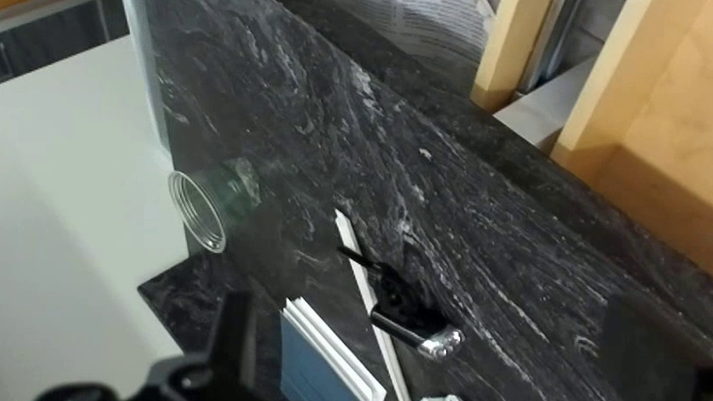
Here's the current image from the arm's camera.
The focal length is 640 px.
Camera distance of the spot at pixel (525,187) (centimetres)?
I'd say 41.2 centimetres.

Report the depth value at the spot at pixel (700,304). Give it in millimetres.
Looks like 364 millimetres.

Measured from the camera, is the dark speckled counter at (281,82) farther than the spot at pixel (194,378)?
Yep.

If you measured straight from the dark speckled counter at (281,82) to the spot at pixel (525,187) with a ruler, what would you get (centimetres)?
It's about 25.8 centimetres.

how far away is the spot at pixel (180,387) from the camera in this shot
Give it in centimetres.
Approximately 10.8 centimetres.

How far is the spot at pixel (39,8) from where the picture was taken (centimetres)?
Approximately 323.4 centimetres.

